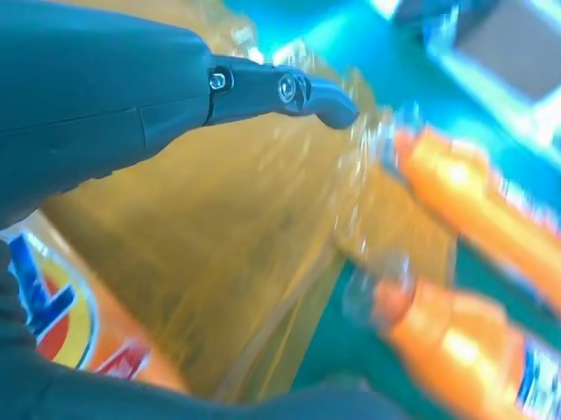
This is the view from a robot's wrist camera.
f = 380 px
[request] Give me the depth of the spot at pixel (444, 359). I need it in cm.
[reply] Approx. 27.9 cm
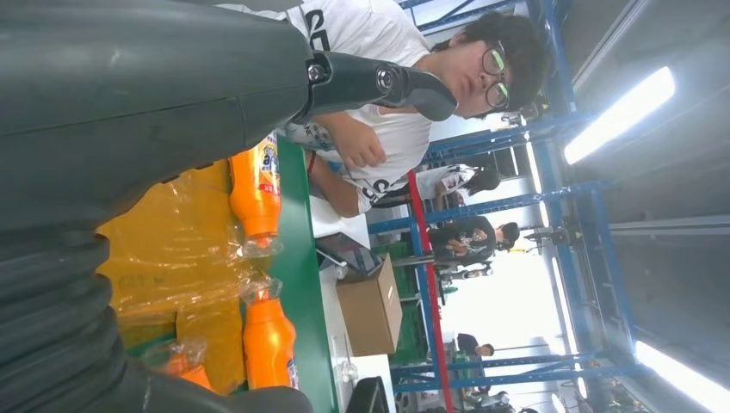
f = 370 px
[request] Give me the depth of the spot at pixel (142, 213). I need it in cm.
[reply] Approx. 40.7 cm
